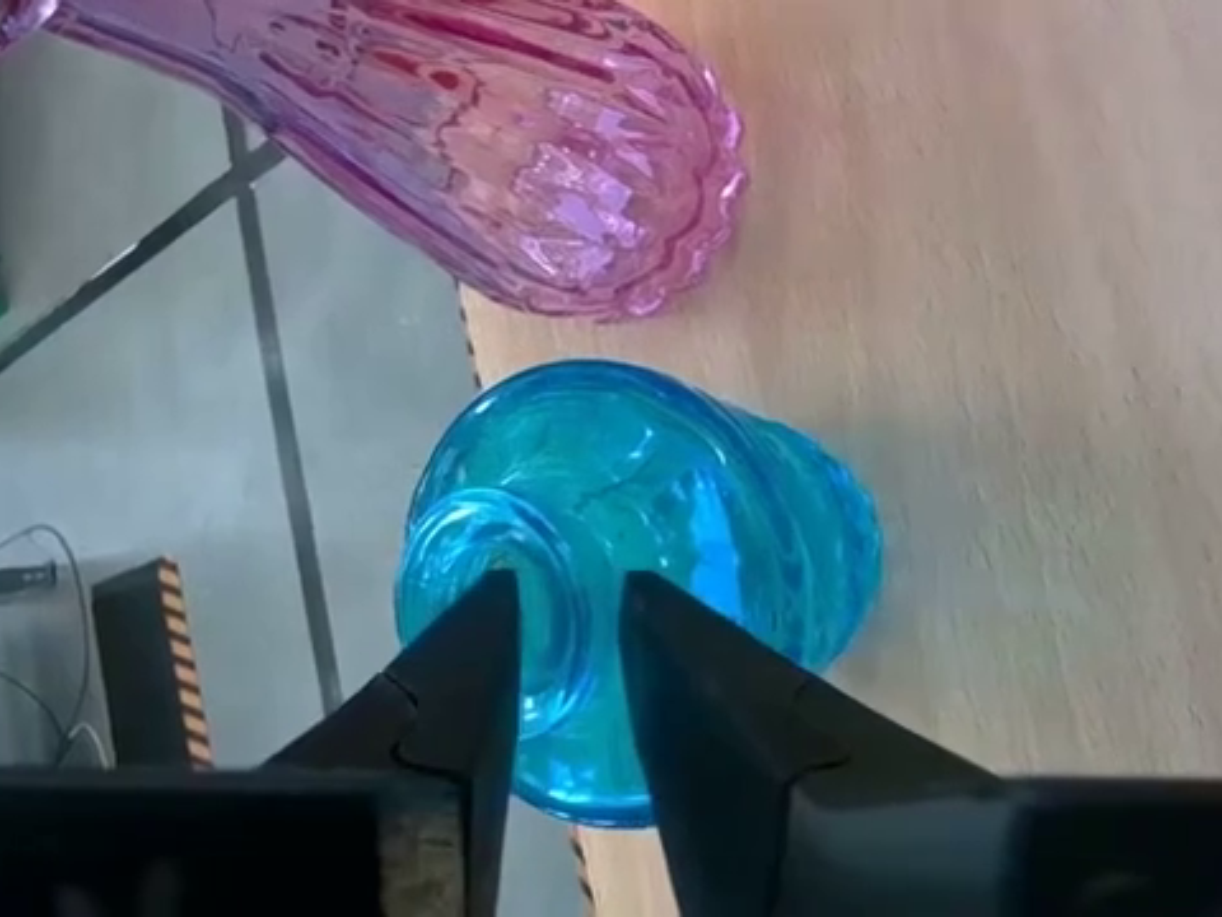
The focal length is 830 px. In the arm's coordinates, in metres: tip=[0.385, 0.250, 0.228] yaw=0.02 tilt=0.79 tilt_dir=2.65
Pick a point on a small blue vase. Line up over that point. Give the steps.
Small blue vase: at (599, 475)
Where the gripper would land: (583, 610)
Gap right in the picture ≈ -0.004 m
Gap up in the picture ≈ 0.017 m
Picture right, in the arm's axes = (cos(yaw), sin(yaw)) = (cos(0.02), sin(0.02)) = (1.000, 0.020)
Picture up, in the arm's axes = (-sin(yaw), cos(yaw)) = (-0.020, 1.000)
Move = gap right × picture right + gap up × picture up = -0.004 × (1.000, 0.020) + 0.017 × (-0.020, 1.000) = (-0.004, 0.017) m
New position = tip + move = (0.385, 0.250) + (-0.004, 0.017) = (0.381, 0.267) m
Length of the move = √((-0.004)² + 0.017²) = 0.017 m
Lined up to begin with (within 0.02 m)? 0.017 < 0.02, so yes
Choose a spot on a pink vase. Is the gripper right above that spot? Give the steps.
Pink vase: at (515, 123)
Where the gripper would land: (583, 610)
Gap right in the picture ≈ -0.031 m
Gap up in the picture ≈ 0.081 m
Picture right, in the arm's axes = (cos(yaw), sin(yaw)) = (cos(0.02), sin(0.02)) = (1.000, 0.020)
Picture up, in the arm's axes = (-sin(yaw), cos(yaw)) = (-0.020, 1.000)
Move = gap right × picture right + gap up × picture up = -0.031 × (1.000, 0.020) + 0.081 × (-0.020, 1.000) = (-0.033, 0.080) m
New position = tip + move = (0.385, 0.250) + (-0.033, 0.080) = (0.352, 0.330) m
Length of the move = √((-0.033)² + 0.080²) = 0.087 m
Lined up (within 0.02 m)? 0.087 ≥ 0.02, so no
